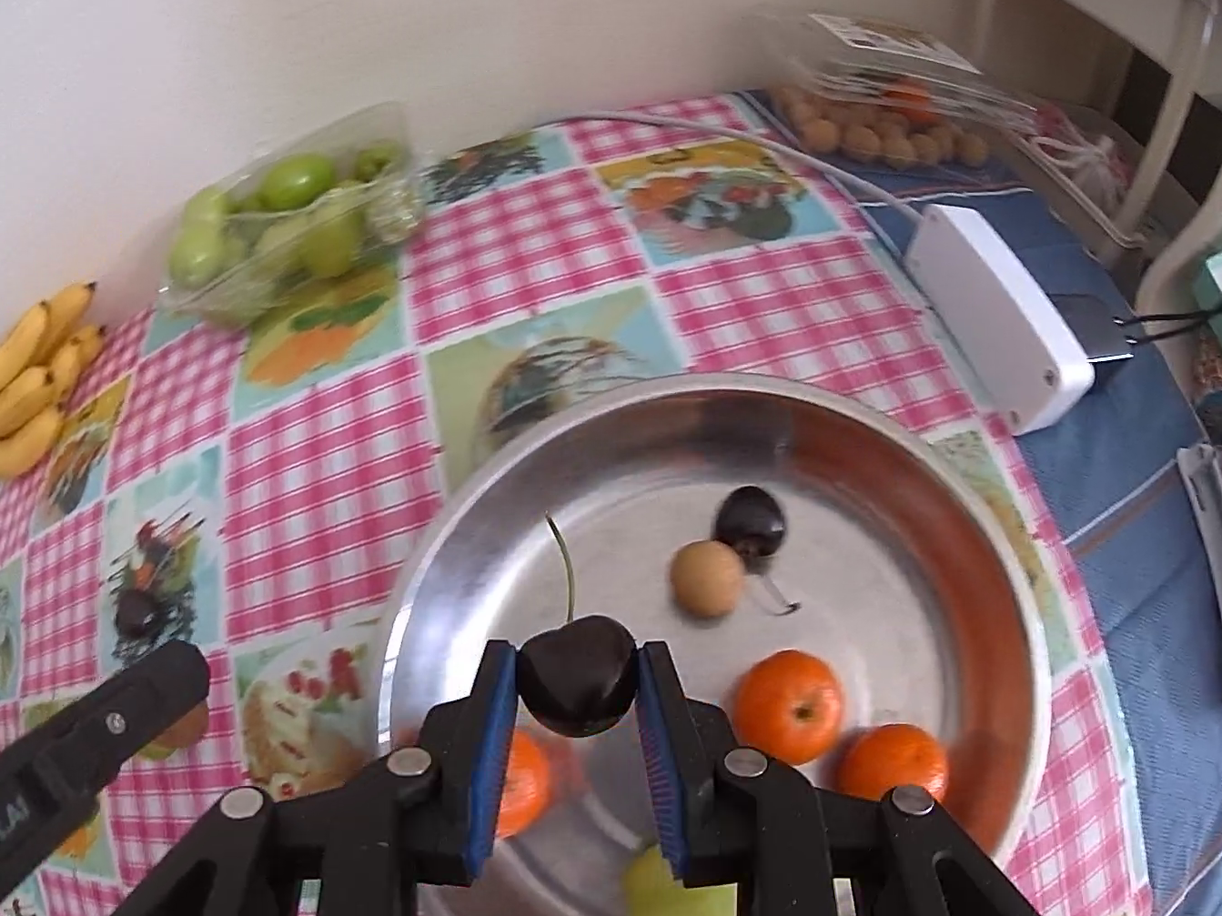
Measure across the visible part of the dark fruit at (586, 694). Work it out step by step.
Actual size ≈ 2.4 cm
Edge pixels: (561, 627), (601, 731)
Size in the image = sqrt((601 - 561)^2 + (731 - 627)^2) = 111 px
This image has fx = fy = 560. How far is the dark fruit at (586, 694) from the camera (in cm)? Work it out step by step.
Depth = focal length * actual size / size in the image = 560 * 2.4 / 111 = 12.1 cm
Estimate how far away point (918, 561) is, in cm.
18.1
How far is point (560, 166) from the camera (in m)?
0.321
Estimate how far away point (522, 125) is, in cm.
34.5
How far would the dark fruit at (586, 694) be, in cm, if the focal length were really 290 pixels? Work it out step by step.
Depth = focal length * actual size / size in the image = 290 * 2.4 / 111 = 6.3 cm
